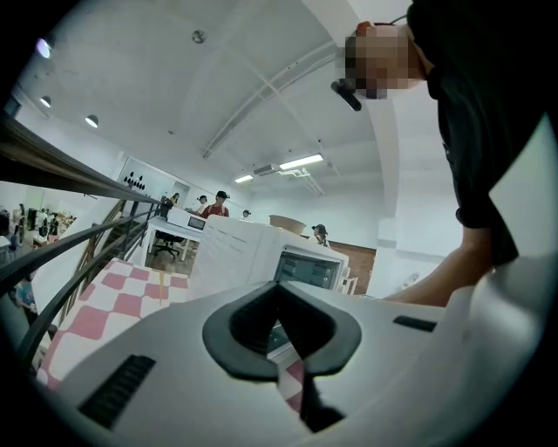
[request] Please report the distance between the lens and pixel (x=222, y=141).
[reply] 3593 mm
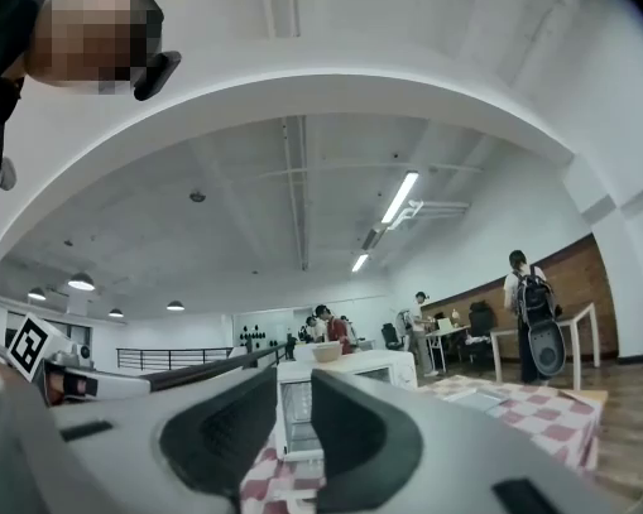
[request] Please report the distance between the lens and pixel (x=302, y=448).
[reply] 397 mm
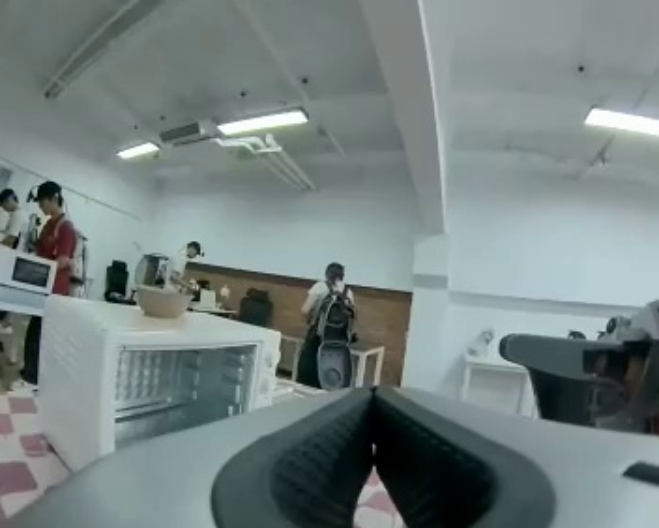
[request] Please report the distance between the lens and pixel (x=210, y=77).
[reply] 2966 mm
